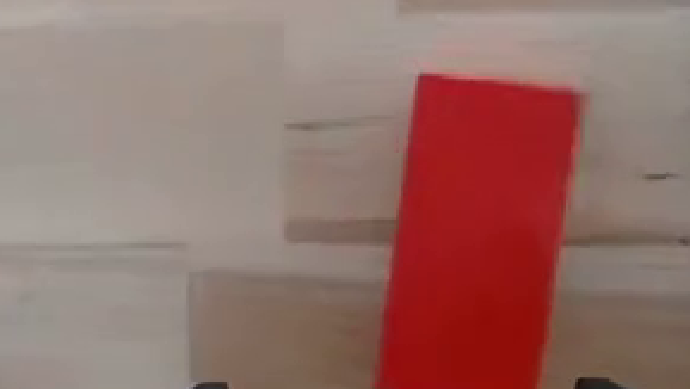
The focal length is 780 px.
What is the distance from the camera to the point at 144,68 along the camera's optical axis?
16.9 centimetres

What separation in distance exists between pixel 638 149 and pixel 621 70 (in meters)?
0.016

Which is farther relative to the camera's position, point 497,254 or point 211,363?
point 211,363

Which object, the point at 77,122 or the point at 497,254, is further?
the point at 77,122

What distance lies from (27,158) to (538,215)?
10.9 centimetres

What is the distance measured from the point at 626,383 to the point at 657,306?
0.017 meters

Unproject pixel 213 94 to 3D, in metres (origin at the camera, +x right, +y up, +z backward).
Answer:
(-0.028, 0.021, -0.167)

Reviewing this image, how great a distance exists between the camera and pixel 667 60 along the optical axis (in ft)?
0.513

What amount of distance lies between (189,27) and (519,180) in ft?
0.251

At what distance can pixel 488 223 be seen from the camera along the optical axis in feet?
0.468

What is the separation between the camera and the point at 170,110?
0.168m

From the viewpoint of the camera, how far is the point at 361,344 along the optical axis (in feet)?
0.527

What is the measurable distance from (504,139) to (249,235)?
0.057m

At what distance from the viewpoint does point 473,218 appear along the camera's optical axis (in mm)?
143

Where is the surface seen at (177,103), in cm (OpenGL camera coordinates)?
(-3.6, 1.9, -16.8)

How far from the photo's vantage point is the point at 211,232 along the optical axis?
0.165 metres

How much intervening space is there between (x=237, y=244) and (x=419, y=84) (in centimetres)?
5.1

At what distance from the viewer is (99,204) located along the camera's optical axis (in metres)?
0.169

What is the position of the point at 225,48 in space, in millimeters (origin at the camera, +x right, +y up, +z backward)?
(-25, 30, -167)

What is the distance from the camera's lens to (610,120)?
6.19 inches

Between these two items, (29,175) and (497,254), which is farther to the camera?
(29,175)
